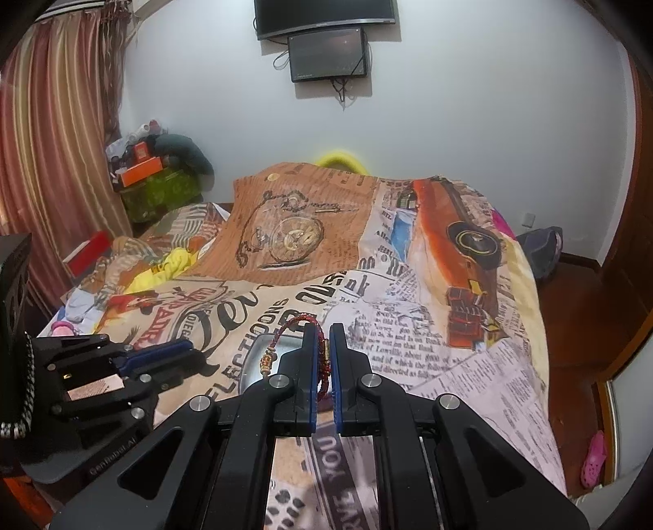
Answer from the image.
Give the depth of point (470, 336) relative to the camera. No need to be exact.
About 25 cm.

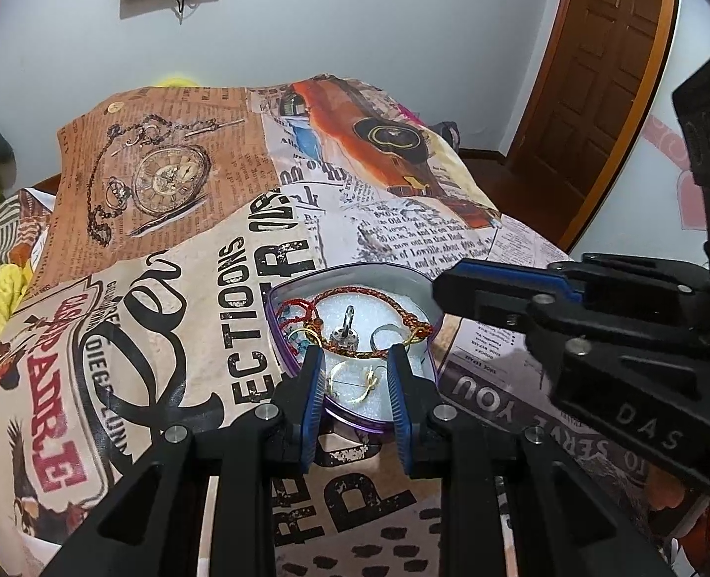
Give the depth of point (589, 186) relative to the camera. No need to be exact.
About 132 cm.

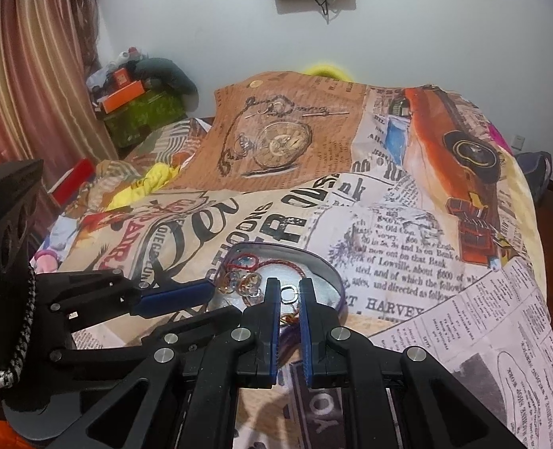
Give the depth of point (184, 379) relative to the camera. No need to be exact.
About 6 cm.

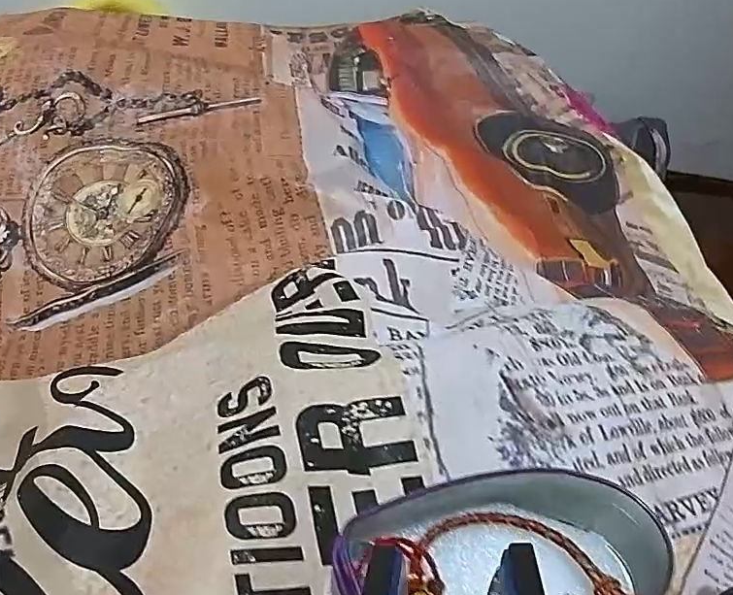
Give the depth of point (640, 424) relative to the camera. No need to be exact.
About 23 cm.

